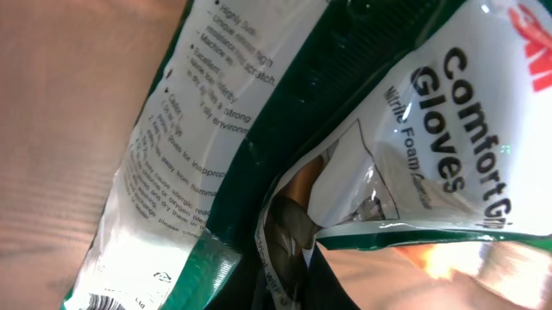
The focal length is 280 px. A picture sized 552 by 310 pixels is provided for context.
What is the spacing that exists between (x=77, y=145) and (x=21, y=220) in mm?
68

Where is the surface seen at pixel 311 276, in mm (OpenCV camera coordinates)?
(8, 29, 67)

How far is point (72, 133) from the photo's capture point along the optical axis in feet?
0.664

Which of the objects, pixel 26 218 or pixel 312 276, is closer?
pixel 312 276

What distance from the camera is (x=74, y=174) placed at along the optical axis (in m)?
0.207

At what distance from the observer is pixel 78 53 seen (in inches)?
7.68

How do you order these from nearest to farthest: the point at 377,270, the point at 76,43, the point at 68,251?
the point at 76,43
the point at 68,251
the point at 377,270

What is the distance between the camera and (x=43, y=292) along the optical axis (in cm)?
21.6

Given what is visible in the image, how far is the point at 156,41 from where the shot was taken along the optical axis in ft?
0.680

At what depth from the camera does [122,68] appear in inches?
8.04

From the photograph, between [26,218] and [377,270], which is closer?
[26,218]

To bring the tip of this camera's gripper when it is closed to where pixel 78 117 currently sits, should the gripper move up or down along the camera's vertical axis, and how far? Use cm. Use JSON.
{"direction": "up", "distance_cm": 6.1}

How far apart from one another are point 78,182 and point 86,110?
5.5 centimetres

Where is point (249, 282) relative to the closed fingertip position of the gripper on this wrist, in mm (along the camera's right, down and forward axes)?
(-6, -4, -30)

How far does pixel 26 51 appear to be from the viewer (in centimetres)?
18.7

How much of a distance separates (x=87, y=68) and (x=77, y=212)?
0.355 feet

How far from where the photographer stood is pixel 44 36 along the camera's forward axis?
188 mm

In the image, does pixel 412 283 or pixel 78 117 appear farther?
pixel 412 283

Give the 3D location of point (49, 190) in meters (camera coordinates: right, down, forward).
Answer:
(-0.169, 0.026, 0.205)

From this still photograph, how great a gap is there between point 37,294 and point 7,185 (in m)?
0.088

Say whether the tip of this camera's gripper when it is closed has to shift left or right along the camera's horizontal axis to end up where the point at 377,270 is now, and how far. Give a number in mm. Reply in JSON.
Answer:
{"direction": "right", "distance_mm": 109}

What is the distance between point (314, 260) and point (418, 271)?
300mm

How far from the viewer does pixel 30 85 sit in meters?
0.191

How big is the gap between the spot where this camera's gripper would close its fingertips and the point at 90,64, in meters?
0.195

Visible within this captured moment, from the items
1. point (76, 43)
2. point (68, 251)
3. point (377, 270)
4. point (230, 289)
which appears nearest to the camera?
point (230, 289)

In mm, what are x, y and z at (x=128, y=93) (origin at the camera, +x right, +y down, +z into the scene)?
(-111, -46, 208)
